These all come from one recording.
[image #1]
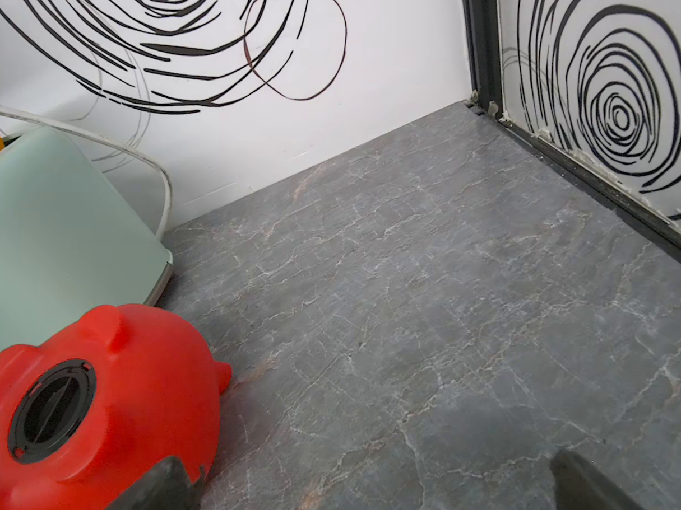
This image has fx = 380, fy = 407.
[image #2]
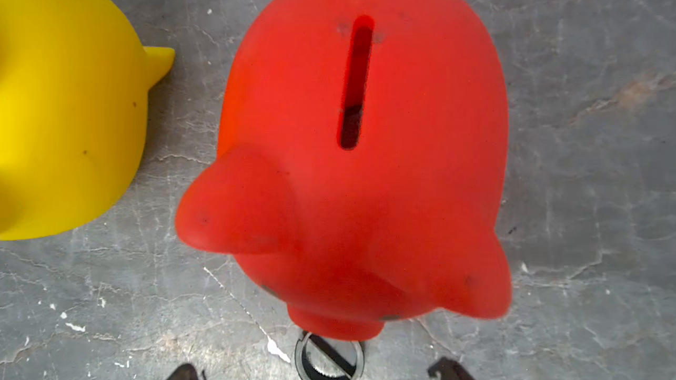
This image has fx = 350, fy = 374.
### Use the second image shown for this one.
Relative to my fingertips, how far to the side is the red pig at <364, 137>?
0.011 m to the right, approximately.

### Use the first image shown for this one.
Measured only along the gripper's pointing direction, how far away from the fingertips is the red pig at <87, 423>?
0.053 m or so.

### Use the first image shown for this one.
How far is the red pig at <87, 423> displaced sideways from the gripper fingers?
It comes to 0.123 m to the left.

